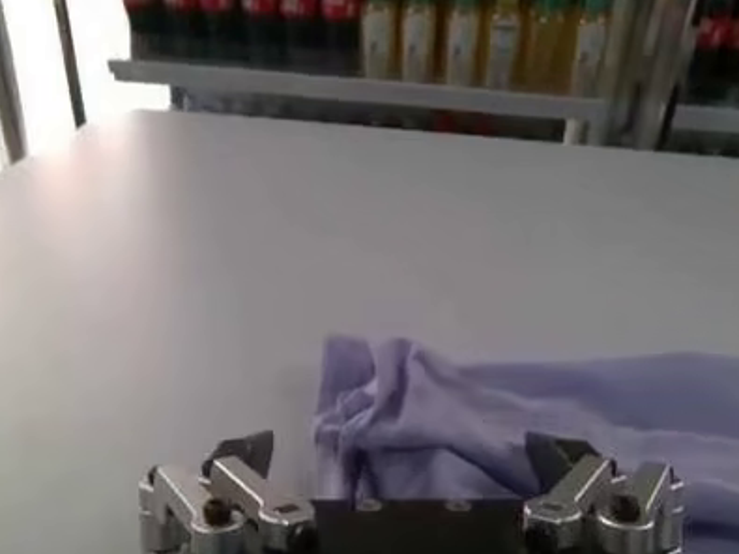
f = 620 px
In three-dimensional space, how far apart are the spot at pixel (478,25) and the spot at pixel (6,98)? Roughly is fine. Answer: approximately 1465 millimetres
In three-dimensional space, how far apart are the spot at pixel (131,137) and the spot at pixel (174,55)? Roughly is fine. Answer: approximately 642 millimetres
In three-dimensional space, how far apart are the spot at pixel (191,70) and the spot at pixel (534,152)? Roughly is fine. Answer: approximately 749 millimetres
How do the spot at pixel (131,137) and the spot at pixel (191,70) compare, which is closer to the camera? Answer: the spot at pixel (131,137)
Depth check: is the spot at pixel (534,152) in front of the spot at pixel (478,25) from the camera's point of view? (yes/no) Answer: yes
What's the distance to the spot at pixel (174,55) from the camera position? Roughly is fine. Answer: approximately 1123 millimetres
